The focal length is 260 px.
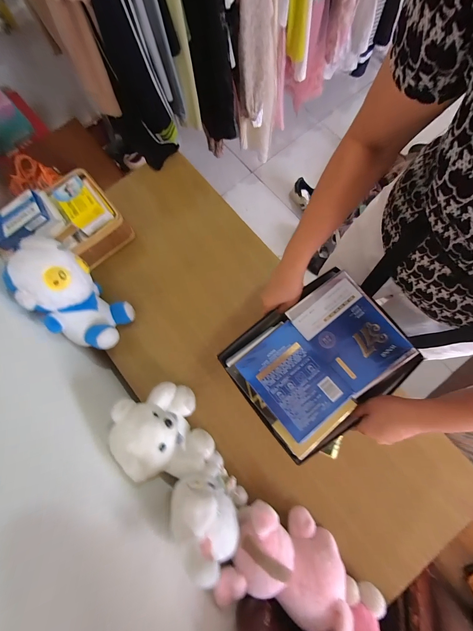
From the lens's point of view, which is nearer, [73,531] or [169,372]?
[73,531]

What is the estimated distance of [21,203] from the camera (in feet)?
1.973

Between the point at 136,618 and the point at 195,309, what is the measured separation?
20.55 inches

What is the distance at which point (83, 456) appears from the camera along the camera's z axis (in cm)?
46.9

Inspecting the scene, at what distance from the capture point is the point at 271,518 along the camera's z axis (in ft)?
1.382

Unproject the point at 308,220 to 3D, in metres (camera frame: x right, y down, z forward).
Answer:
(0.114, -0.147, 0.408)

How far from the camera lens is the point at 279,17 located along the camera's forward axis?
0.782 m

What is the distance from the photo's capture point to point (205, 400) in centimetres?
61.4

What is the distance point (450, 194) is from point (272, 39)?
3.069 feet

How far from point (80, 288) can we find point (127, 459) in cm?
36.2

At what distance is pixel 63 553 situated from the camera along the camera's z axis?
13.62 inches

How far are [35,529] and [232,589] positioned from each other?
32.3 centimetres

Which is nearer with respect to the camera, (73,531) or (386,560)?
(73,531)

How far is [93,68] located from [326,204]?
0.685m

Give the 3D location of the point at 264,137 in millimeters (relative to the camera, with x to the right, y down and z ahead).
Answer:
(126, -781, 1165)

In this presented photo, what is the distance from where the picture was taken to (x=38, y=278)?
1.676 ft

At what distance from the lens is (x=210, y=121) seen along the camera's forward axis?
2.914ft

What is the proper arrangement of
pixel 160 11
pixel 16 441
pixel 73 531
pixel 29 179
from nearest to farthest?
pixel 73 531, pixel 16 441, pixel 160 11, pixel 29 179

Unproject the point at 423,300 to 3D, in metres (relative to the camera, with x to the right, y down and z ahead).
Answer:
(0.292, -0.022, 0.399)

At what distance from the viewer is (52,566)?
0.333 m

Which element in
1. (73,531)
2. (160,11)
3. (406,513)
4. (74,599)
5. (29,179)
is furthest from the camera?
(29,179)

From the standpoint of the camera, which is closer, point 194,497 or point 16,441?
point 194,497

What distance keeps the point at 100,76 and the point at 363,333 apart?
0.858m
